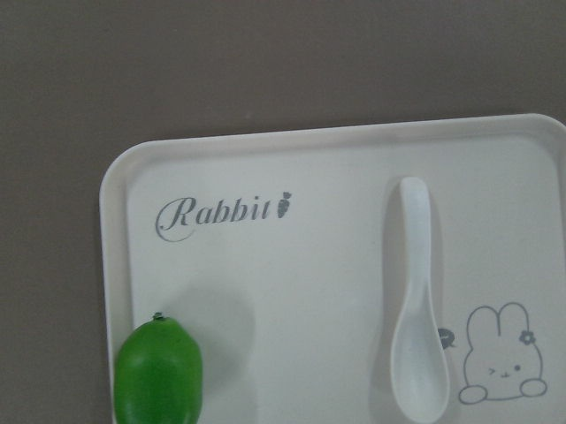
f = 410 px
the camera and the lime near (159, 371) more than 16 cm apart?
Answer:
yes
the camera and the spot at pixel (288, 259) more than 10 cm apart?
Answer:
yes
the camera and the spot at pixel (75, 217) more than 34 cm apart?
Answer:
no
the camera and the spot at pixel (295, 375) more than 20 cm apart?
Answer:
yes
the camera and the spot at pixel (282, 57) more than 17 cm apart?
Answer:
yes
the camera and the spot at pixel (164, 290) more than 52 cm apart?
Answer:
no
